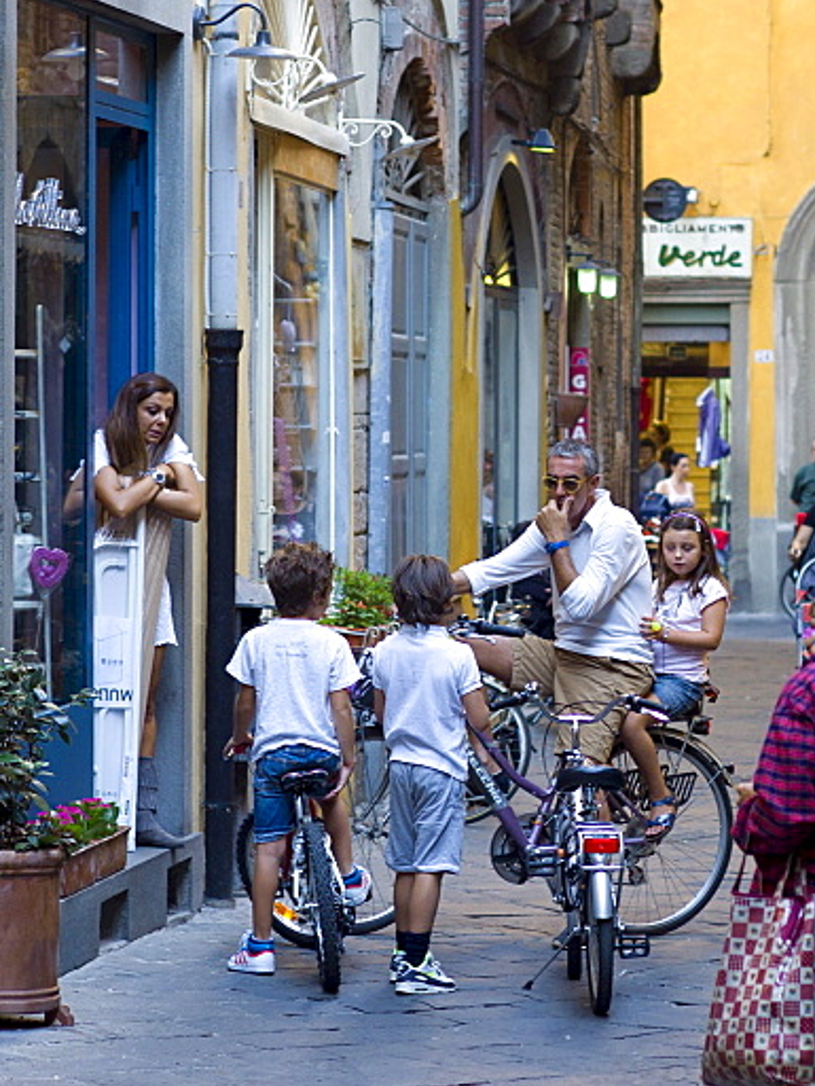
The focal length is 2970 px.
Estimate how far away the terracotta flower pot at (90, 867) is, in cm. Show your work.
Endpoints: (60, 896), (129, 830)
Real size ≈ 29.6 cm
Size in pixels = √((129 − 60)² + (896 − 830)²) = 95 px
Distance = focal length × real size ÷ size in pixels = 2970 × 29.6 ÷ 95 = 925.4 cm
